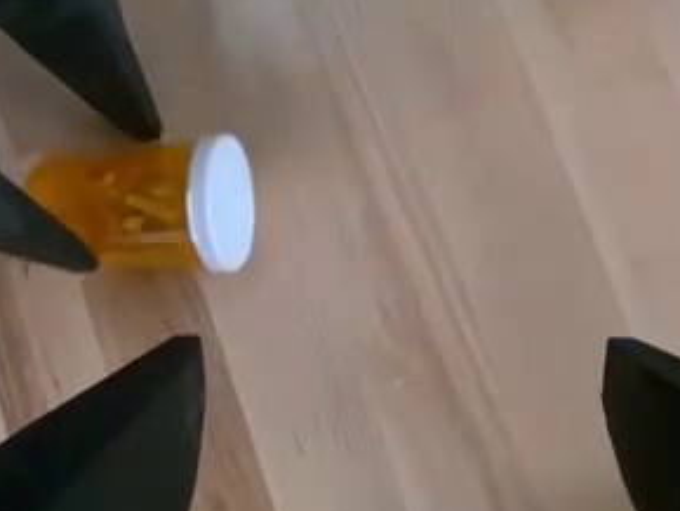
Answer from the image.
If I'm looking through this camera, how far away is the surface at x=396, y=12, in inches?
Approximately 10.8 in.

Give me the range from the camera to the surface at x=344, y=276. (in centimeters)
Approximately 27.0 cm.

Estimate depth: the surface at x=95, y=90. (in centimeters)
Approximately 26.5 cm.

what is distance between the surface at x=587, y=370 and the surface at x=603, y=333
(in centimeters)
Approximately 1.4 cm.

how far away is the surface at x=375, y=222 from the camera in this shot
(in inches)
Approximately 10.6 in.

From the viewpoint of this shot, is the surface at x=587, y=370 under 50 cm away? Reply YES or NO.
YES.

